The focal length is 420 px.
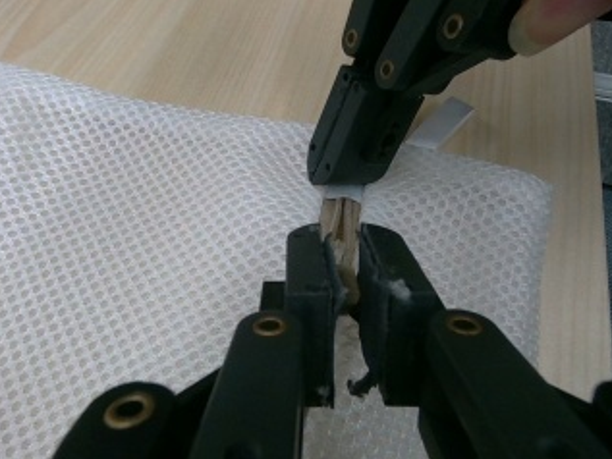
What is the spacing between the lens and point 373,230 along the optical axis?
94 millimetres

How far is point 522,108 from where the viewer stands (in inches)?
6.96

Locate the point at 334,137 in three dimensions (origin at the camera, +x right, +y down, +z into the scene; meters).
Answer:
(0.009, -0.029, 0.130)

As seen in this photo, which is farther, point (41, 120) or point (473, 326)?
point (41, 120)

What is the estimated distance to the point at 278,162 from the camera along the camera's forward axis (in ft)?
0.50

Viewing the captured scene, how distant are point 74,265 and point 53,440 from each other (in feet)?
0.17

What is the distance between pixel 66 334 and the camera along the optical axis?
0.13m

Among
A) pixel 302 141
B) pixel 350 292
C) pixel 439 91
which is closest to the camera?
pixel 350 292

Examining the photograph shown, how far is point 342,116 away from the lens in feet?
0.41

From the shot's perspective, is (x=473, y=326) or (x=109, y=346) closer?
(x=473, y=326)

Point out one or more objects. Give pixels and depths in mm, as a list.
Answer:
- zipper [342, 216]: 141 mm

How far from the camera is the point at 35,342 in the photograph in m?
0.13

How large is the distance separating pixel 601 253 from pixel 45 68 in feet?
0.78

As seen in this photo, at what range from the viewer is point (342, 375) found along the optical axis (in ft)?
0.34

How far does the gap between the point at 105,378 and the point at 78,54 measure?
0.15 meters

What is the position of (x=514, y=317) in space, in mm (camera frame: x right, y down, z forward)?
(64, 27, 127)

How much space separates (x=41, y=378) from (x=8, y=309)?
1.04 inches

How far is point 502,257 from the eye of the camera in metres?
0.13
